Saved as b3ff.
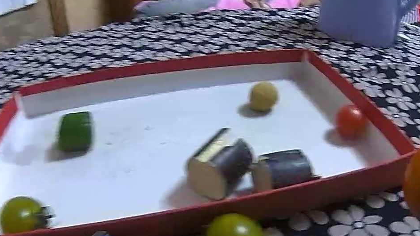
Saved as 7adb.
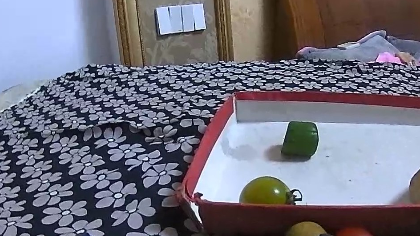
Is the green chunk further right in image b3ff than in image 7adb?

No.

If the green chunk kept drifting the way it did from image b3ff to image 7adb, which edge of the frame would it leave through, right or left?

Right.

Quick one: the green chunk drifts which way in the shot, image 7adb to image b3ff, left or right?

Left.

